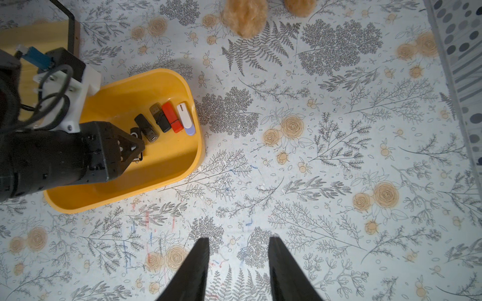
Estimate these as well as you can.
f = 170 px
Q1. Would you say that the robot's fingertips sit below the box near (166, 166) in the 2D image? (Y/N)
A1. Y

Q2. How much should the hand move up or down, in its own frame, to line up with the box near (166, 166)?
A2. down by 7.2 cm

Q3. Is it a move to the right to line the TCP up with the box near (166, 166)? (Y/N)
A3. N

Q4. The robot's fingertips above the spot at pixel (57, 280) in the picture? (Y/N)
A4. Y

